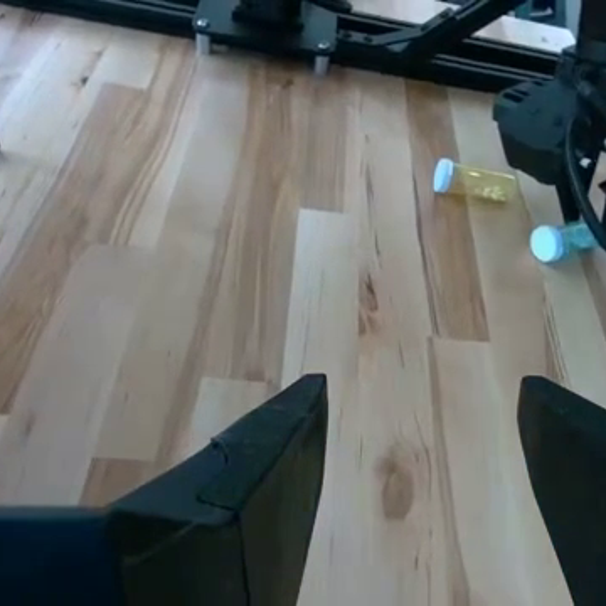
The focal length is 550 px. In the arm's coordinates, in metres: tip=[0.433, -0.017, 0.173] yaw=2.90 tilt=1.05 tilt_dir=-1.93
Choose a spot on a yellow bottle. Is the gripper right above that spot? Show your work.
Yellow bottle: at (480, 182)
Going straight down, the gripper lands at: (329, 598)
Offset right in the picture ≈ 0.099 m
Offset up in the picture ≈ 0.298 m
Picture right, in the arm's axes = (cos(yaw), sin(yaw)) = (cos(2.90), sin(2.90)) = (-0.971, 0.239)
Picture up, in the arm's axes = (-sin(yaw), cos(yaw)) = (-0.239, -0.971)
Move = offset right × picture right + offset up × picture up = 0.099 × (-0.971, 0.239) + 0.298 × (-0.239, -0.971) = (-0.167, -0.266) m
Goal = tip + move = (0.433, -0.017) + (-0.167, -0.266) = (0.266, -0.283) m
Length of the move = √((-0.167)² + (-0.266)²) = 0.314 m
Lined up (within 0.02 m)? 0.314 ≥ 0.02, so no
